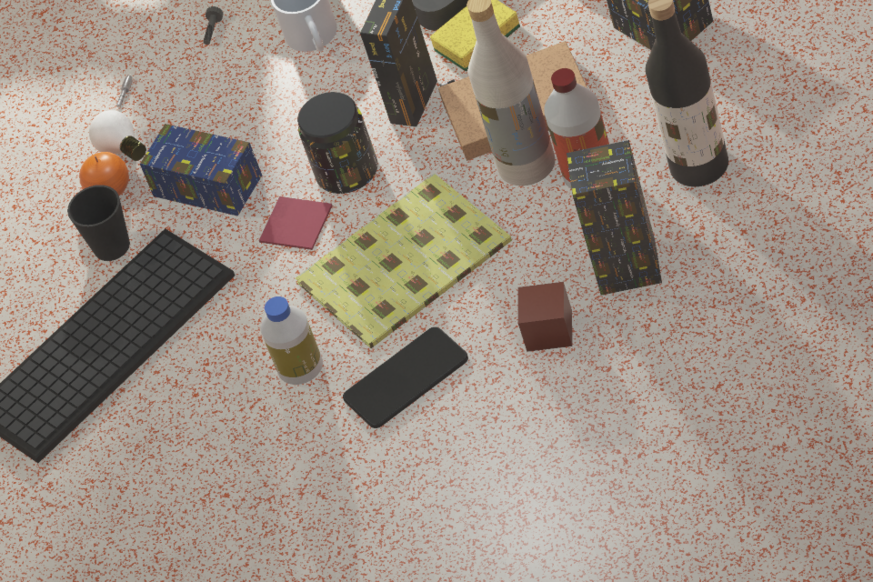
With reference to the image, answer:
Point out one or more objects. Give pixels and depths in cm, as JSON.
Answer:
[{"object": "tile", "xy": [296, 223], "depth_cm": 447.1}, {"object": "bottle", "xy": [507, 102], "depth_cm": 431.3}]

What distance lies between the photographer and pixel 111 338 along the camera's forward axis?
14.428ft

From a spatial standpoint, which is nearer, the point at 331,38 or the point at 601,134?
the point at 601,134

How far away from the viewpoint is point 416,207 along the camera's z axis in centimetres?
443.7

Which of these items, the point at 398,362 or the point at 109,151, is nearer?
the point at 398,362

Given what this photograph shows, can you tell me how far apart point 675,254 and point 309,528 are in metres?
0.58

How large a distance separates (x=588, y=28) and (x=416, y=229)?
0.39m

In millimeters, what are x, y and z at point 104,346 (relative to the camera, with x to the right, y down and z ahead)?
(-422, 70, 4393)

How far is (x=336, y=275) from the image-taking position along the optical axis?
14.415 feet

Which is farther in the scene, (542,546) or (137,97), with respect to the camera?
(137,97)

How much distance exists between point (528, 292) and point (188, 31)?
0.76m

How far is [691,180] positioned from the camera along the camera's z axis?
14.312ft

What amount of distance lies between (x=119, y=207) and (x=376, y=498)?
22.28 inches

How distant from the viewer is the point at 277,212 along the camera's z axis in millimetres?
4490

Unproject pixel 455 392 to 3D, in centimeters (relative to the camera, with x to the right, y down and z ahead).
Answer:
(2.3, 12.4, 424.5)

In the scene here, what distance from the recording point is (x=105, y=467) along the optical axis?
4289 mm

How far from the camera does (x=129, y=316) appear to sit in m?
4.42

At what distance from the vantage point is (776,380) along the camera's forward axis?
415.1 centimetres
